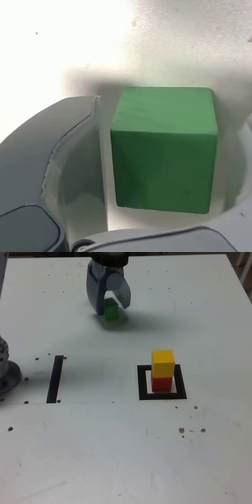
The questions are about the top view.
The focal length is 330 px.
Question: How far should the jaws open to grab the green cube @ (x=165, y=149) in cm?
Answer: ~4.0 centimeters

